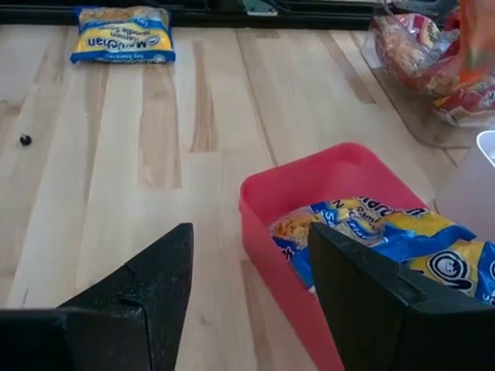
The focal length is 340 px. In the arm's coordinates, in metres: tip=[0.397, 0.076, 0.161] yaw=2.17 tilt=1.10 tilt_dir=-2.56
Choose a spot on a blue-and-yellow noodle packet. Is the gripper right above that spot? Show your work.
Blue-and-yellow noodle packet: pixel (124, 32)
Going straight down, the gripper lands: below the image
Offset right in the image ≈ -0.149 m
Offset up in the image ≈ 0.395 m
Image right, in the arm's axes = (cos(yaw), sin(yaw)) = (cos(2.17), sin(2.17)) = (-0.564, 0.826)
Image up, in the arm's axes = (-sin(yaw), cos(yaw)) = (-0.826, -0.564)
Move = offset right × image right + offset up × image up = -0.149 × (-0.564, 0.826) + 0.395 × (-0.826, -0.564) = (-0.242, -0.346) m
New position = tip + move = (0.397, 0.076) + (-0.242, -0.346) = (0.155, -0.270) m
Distance to move = √((-0.242)² + (-0.346)²) = 0.422 m
Lined up (within 0.02 m)? 0.422 ≥ 0.02, so no
